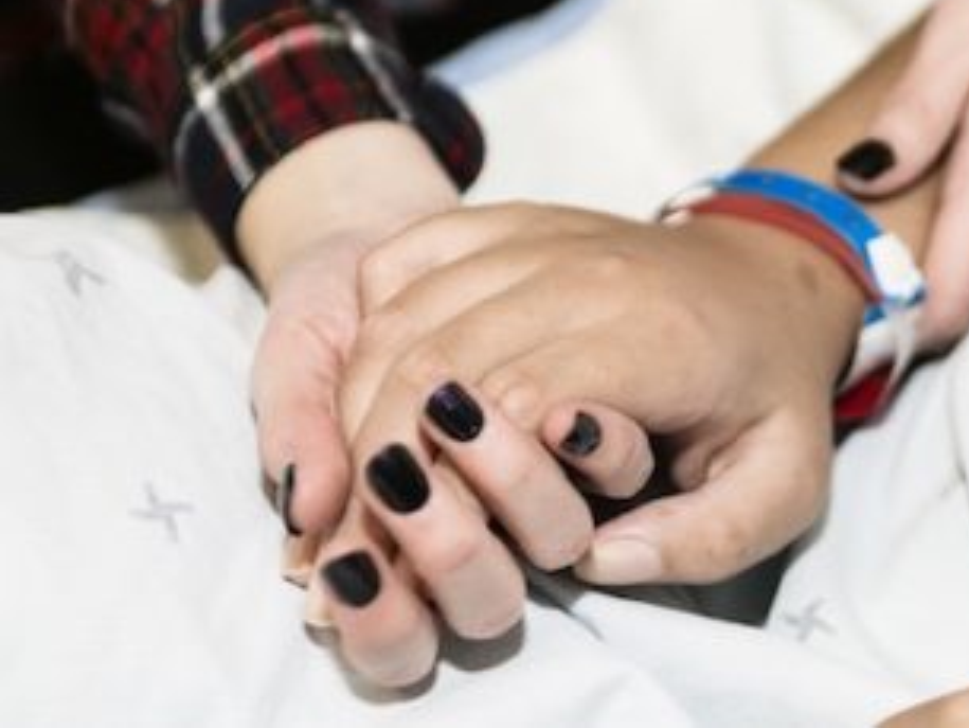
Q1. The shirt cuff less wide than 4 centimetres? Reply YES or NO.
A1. NO.

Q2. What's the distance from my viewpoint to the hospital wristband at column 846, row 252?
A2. 80.5 centimetres.

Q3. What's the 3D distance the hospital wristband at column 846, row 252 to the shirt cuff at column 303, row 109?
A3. 16.3 centimetres.

